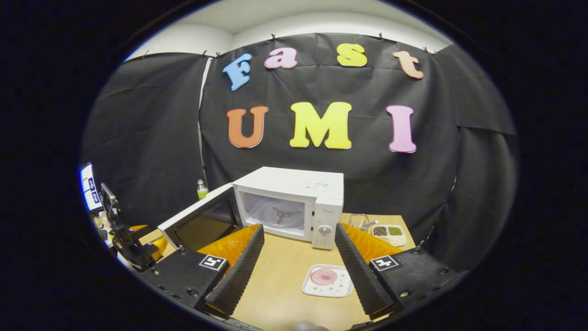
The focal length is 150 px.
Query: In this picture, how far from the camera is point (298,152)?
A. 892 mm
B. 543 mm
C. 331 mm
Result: A
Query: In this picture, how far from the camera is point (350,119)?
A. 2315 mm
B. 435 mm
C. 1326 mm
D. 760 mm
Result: D
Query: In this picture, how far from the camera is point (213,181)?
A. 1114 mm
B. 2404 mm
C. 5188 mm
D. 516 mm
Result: A
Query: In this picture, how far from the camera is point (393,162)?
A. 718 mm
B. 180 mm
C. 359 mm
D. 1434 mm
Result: A
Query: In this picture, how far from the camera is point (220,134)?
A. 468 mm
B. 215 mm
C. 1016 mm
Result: C
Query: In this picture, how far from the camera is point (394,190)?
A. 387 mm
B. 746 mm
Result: B
